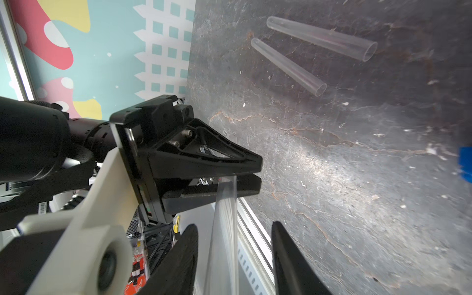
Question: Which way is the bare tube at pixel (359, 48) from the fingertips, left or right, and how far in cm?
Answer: 12.1 cm to the right.

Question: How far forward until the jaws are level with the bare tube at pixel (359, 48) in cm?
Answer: About 11.7 cm.

